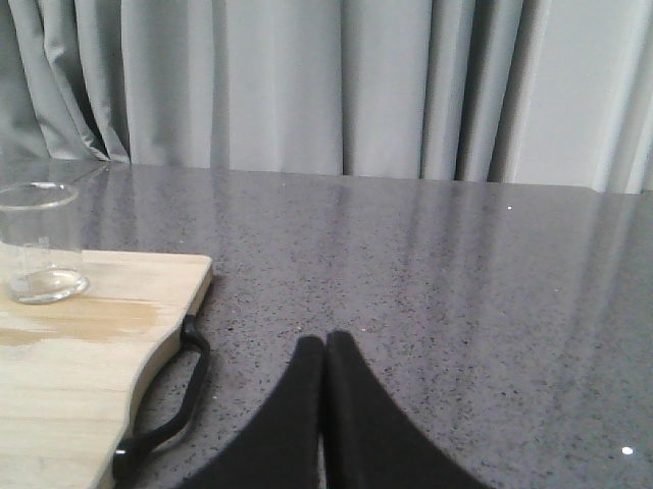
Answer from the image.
est. distance the surface at (240, 138) to the surface at (462, 456):
57.4 cm
measured depth of the surface at (240, 138):
71.5 cm
the surface at (533, 59) compared to the surface at (157, 265), nearer:
The surface at (157, 265)
